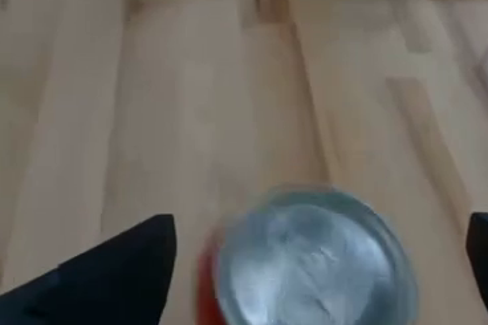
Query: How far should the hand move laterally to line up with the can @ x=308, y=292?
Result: left by 0.1 cm
